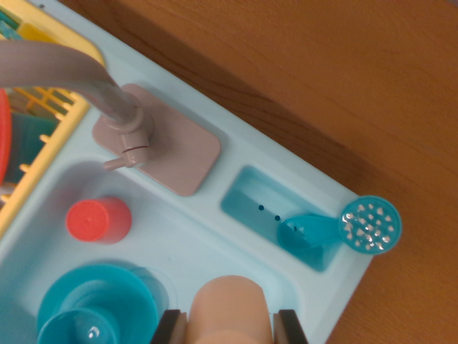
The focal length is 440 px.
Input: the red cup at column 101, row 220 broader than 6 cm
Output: No
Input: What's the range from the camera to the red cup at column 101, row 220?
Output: 0.323 m
